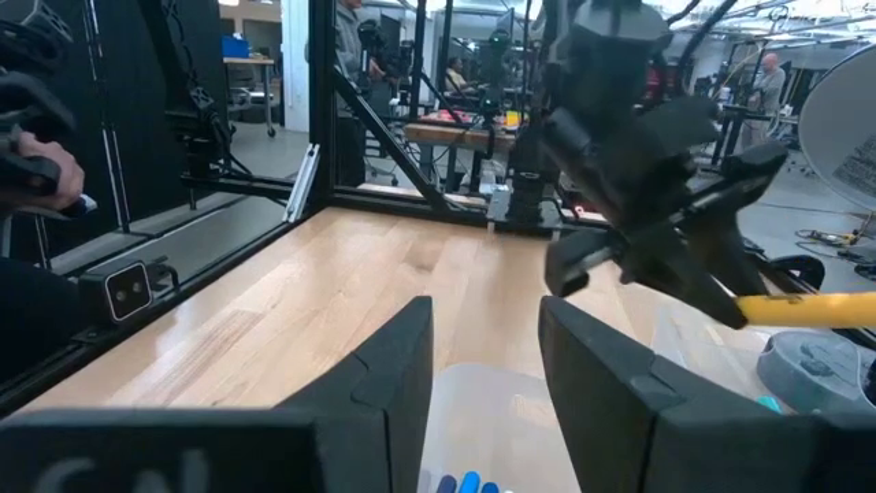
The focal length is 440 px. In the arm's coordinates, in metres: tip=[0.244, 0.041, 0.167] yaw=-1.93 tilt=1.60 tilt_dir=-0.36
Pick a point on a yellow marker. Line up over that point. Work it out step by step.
Yellow marker: at (843, 310)
Where the gripper would land: below the image
Error right in the image: about 0.214 m
Error up in the image: about 0.112 m
Image right, in the arm's axes = (cos(yaw), sin(yaw)) = (cos(-1.93), sin(-1.93)) = (-0.352, -0.936)
Image up, in the arm's axes = (-sin(yaw), cos(yaw)) = (0.936, -0.352)
Move = error right * image right + error up * image up = 0.214 * (-0.352, -0.936) + 0.112 * (0.936, -0.352) = (0.030, -0.240) m
Goal = tip + move = (0.244, 0.041) + (0.030, -0.240) = (0.274, -0.199) m
Distance to move = sqrt(0.030^2 + (-0.240)^2) = 0.242 m
Lined up already (within 0.02 m)? 0.242 >= 0.02, so no
